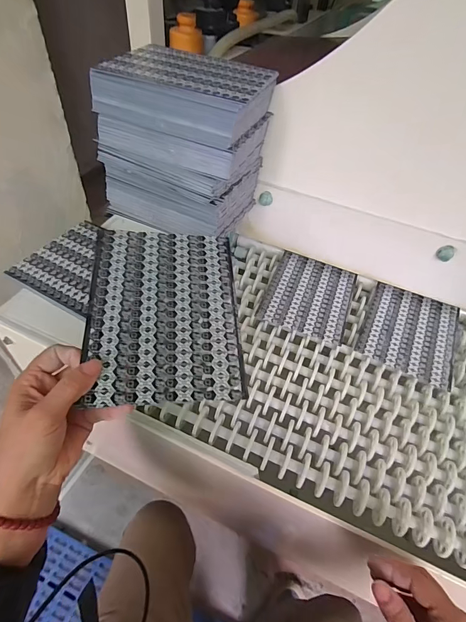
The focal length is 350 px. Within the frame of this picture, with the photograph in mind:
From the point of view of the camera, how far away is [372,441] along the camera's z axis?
0.46 meters

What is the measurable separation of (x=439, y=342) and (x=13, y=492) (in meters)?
0.59

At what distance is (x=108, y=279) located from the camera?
351 mm

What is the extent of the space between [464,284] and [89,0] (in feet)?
8.03

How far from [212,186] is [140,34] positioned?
1.063ft

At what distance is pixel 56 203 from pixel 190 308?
562 millimetres

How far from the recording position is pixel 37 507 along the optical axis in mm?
274

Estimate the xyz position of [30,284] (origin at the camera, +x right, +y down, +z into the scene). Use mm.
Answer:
(-259, -34, 446)

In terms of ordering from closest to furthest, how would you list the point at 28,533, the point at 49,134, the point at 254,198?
the point at 28,533 → the point at 254,198 → the point at 49,134

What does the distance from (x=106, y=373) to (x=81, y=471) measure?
1.16 m

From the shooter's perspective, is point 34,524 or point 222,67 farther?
point 222,67

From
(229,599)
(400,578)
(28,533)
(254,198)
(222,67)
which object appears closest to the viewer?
(28,533)

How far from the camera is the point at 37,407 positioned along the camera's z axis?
0.26 metres

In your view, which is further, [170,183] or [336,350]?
[336,350]

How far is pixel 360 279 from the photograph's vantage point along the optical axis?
65.7 cm

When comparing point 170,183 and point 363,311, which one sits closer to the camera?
point 170,183

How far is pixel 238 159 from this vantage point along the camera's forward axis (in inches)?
17.93

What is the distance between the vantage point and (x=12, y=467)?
25.7 centimetres

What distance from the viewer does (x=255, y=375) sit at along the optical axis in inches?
20.32

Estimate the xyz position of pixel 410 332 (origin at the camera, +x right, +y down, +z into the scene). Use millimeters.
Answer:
(292, 36, 574)

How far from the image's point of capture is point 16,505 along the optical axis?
0.26 m

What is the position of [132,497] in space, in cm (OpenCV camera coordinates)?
(-35.4, 65.8, 123.2)

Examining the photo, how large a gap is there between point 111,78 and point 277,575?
1341mm
